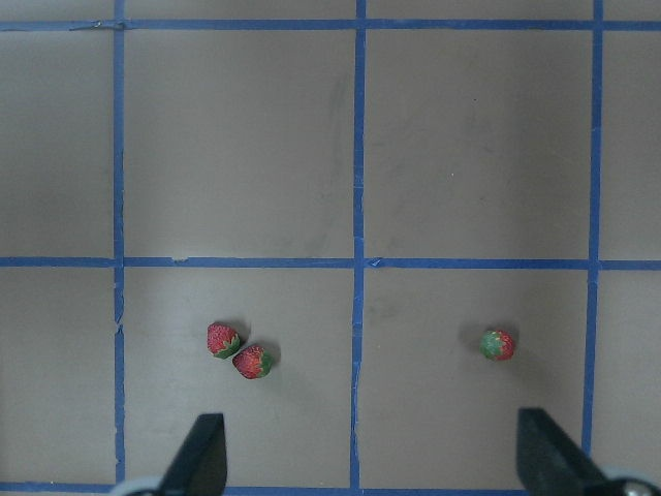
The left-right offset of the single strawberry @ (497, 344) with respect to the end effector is 14 centimeters to the right.
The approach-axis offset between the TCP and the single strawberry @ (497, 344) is 30 centimeters.
